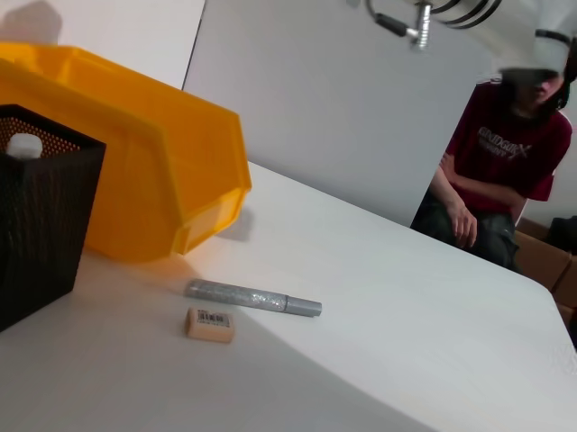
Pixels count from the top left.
(1) How far off is the point at (224, 155) from whoever took this picture, in mm?
Solution: 514 mm.
(2) Length of the straight line joining the point at (476, 113) and the point at (148, 331), in mm?
Solution: 1653 mm.
(3) between the point at (312, 247) and the point at (148, 331) which is further from camera
Solution: The point at (312, 247).
(4) How far away does the point at (476, 113) sit from the point where this was shot, in mm?
Solution: 1798 mm.
(5) In this image, which is closer: the point at (47, 328) or the point at (35, 89)?
Solution: The point at (47, 328).
(6) quick q: the point at (157, 417) under 500 mm from the cam? (Y/N)
Solution: Y.
(7) Let me check the distance from the point at (224, 155) to the point at (35, 89). Measure in mm.
Solution: 171 mm.
